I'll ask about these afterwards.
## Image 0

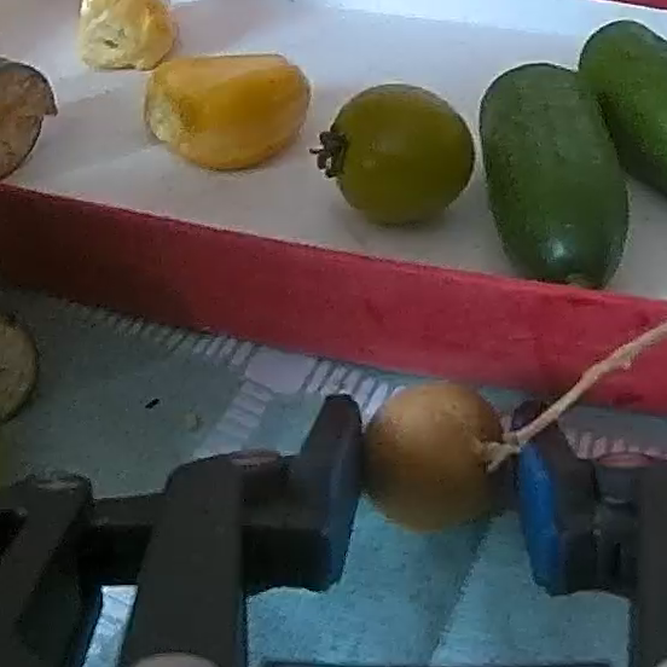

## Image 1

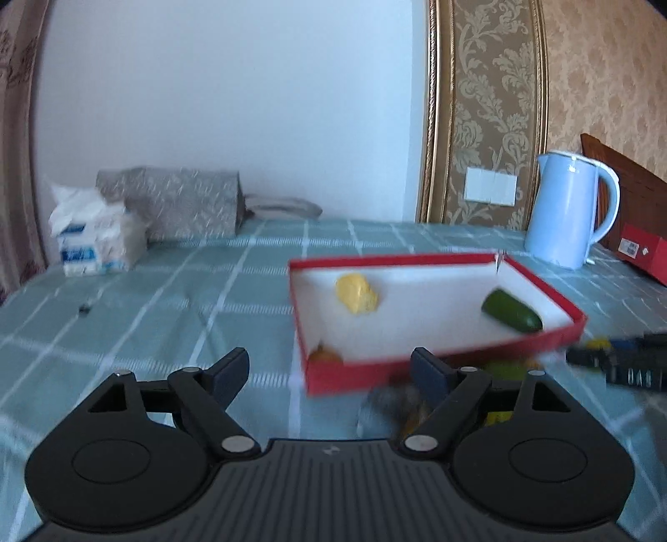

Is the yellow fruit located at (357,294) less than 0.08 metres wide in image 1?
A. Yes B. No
A
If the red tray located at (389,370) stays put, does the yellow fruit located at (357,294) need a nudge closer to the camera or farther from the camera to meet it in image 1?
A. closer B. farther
A
